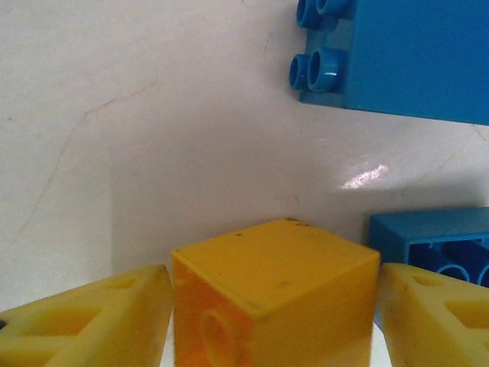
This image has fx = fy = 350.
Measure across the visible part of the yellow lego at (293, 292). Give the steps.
True size: about 4.7 cm
Endpoints: (174, 292), (375, 292)
Apparent size = 375 - 174 = 201 px
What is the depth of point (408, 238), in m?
0.09
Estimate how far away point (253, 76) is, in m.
0.10
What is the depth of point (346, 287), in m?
0.08
